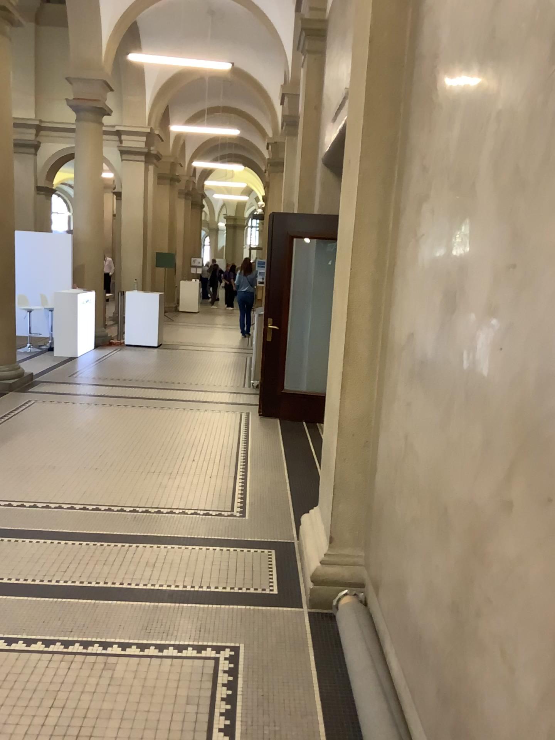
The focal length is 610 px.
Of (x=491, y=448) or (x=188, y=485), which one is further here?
(x=188, y=485)

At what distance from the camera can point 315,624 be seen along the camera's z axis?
9.44 feet

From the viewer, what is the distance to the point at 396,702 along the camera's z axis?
7.17 ft

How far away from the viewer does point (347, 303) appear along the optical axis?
2.99 m

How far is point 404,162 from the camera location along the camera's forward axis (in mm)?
2566

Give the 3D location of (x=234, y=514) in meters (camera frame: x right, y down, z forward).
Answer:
(-0.29, 0.96, 4.01)

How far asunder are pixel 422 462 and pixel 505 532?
2.32 feet

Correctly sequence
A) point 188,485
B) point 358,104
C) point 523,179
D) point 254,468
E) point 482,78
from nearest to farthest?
point 523,179 < point 482,78 < point 358,104 < point 188,485 < point 254,468

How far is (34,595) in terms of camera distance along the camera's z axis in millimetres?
2922

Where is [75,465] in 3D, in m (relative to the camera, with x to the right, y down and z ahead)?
(-1.55, 0.74, 4.67)

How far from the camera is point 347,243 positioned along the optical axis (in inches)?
116

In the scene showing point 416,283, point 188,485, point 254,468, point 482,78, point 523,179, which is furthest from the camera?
point 254,468

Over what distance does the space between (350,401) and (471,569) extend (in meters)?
1.53

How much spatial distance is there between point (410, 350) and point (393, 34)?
1.43 m

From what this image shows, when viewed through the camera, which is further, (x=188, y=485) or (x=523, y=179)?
(x=188, y=485)

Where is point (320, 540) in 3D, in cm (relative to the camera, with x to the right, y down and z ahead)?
(22, 90, 320)

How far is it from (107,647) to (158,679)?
305 mm

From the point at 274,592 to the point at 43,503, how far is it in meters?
1.78

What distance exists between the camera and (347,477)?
3109 millimetres

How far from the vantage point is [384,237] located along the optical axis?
110 inches

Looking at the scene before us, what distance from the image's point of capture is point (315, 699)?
2350 millimetres

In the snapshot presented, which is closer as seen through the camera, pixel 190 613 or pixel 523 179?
pixel 523 179

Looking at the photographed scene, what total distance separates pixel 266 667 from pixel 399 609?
0.64 m
